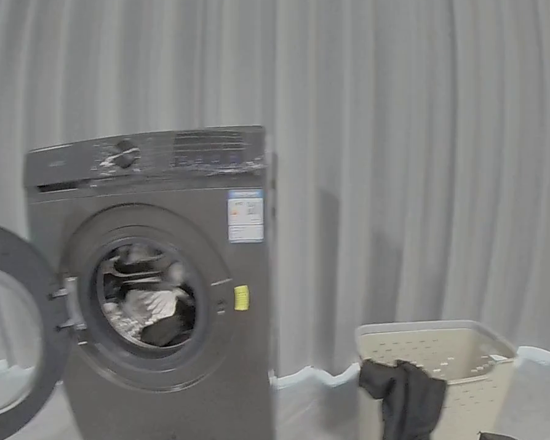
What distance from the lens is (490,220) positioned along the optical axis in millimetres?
1028

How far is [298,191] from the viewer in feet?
3.572

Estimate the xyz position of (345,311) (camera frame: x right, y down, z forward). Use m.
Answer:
(0.253, 0.328, 1.108)

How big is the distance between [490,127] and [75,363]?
150.5 centimetres

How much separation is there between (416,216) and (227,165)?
711 millimetres

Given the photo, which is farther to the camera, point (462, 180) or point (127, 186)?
point (462, 180)

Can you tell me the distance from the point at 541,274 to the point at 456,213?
508mm

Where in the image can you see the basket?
(466,376)

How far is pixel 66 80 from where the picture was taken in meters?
1.068

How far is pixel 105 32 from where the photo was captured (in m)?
1.084

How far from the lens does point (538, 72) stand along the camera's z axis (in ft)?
3.151

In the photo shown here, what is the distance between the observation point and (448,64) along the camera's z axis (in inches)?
39.19

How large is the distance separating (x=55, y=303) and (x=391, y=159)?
1061mm

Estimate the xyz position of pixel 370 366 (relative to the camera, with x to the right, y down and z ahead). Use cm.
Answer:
(19.4, 29.9, 59.2)

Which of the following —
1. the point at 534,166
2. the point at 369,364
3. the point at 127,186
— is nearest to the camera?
the point at 369,364

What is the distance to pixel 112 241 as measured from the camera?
0.692m

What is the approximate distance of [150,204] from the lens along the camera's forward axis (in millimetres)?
677

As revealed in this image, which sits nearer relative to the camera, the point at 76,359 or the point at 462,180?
the point at 76,359
